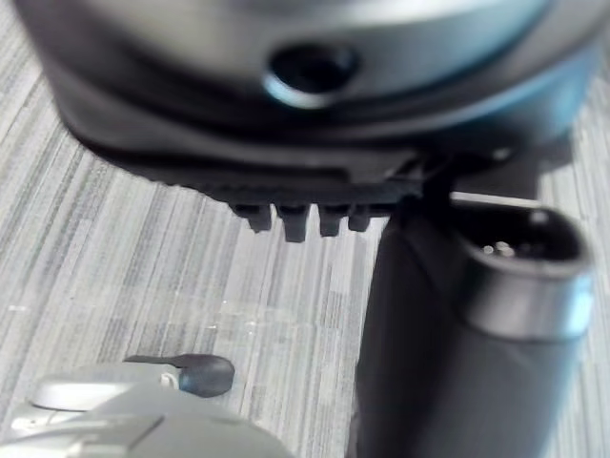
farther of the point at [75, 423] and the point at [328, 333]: point at [328, 333]
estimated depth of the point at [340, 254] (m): 0.604
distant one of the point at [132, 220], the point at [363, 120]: point at [132, 220]
